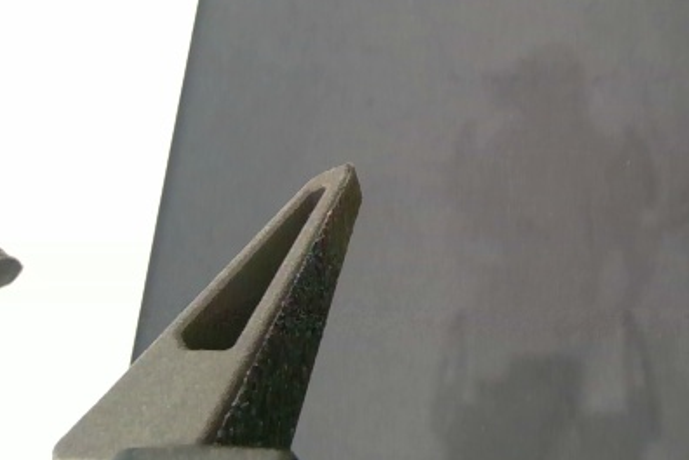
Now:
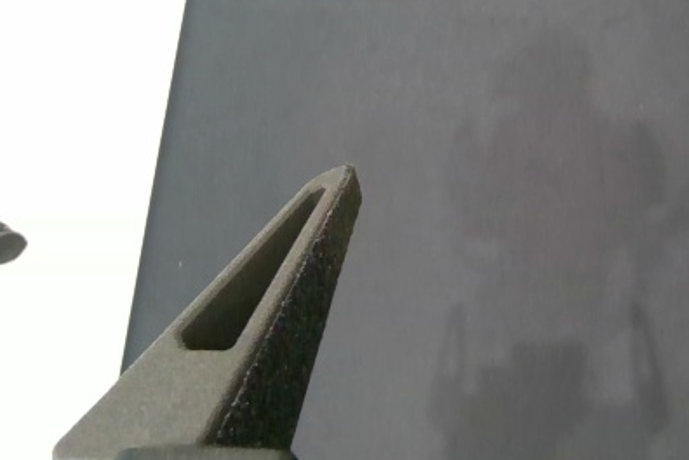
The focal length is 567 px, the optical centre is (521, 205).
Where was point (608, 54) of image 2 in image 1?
[596, 112]
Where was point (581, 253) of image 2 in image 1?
[571, 306]
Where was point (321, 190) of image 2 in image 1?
on the gripper
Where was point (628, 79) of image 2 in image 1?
[616, 136]
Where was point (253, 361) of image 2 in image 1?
on the gripper
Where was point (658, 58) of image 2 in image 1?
[645, 115]
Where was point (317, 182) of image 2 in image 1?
on the gripper
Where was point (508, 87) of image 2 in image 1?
[501, 144]
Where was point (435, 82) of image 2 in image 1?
[430, 138]
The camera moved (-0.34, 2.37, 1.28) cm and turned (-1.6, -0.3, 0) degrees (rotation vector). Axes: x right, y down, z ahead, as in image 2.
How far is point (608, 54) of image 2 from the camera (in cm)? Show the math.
Same point in image 1: (596, 112)
Lens distortion: small
Corrected for the turn = (596, 112) rotated by (1.6, 0.3, 0) degrees = (599, 96)
Shift in y = 96 - 54 = 42 px
Pixels from centre = 96 - 205 = -109 px
Depth = (focal length * move down - pixels from centre * move ahead) / shift = (567 * 2.37 - (-109) * 1.28) / 42 = (1343.79 - (-139.52)) / 42 = 1483.31 / 42 = 35.3 cm
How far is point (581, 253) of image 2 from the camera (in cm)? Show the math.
Same point in image 1: (571, 306)
Lens distortion: small
Corrected for the turn = (571, 306) rotated by (1.6, 0.3, 0) degrees = (574, 290)
Shift in y = 290 - 253 = 37 px
Pixels from centre = 290 - 205 = 85 px
Depth = (focal length * move down - pixels from centre * move ahead) / shift = (567 * 2.37 - 85 * 1.28) / 37 = (1343.79 - 108.8) / 37 = 1234.99 / 37 = 33.4 cm
